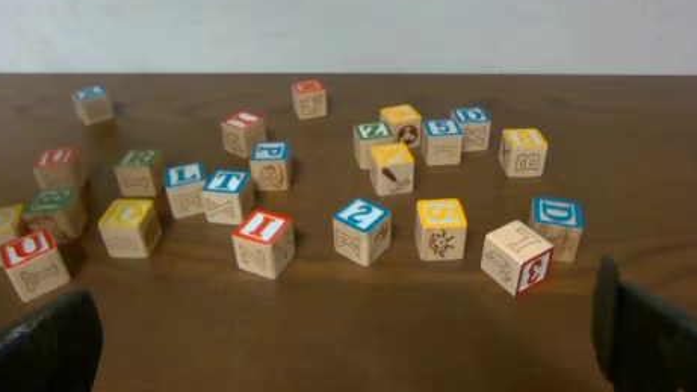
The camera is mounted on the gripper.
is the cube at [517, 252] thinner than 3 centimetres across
No
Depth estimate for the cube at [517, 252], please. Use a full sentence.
The camera sees the cube at [517, 252] at a depth of 29.6 centimetres.
